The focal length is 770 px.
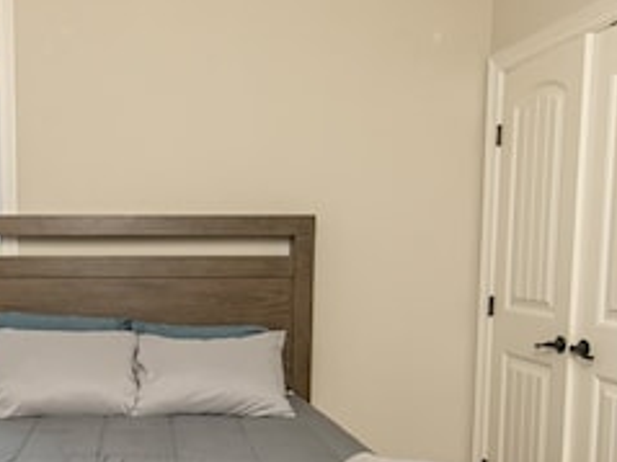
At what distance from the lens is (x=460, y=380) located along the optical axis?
3.74 meters

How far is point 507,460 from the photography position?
3466 millimetres

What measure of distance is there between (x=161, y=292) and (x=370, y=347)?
1.01 meters

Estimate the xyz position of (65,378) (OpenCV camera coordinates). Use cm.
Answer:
(-90, 54, 271)

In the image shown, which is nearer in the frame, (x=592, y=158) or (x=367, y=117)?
(x=592, y=158)

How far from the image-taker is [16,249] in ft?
10.7

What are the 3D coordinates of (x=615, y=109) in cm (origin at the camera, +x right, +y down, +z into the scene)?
(98, -38, 294)

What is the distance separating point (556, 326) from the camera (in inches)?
124

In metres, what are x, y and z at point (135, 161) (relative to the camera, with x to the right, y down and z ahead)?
(-0.78, -0.31, 3.41)

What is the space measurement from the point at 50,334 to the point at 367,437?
1.59 meters

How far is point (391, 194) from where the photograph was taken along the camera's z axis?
3688 mm

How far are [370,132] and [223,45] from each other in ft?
2.50

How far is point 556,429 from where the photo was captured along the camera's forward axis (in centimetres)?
309

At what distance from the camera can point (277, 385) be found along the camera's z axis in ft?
9.64

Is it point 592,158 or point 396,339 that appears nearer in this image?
point 592,158

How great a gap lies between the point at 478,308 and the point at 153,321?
148cm

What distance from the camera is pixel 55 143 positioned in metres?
3.32

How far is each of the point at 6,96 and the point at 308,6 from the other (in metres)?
1.37

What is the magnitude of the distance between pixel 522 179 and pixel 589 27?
0.64m

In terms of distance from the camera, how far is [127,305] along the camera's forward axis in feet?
10.8
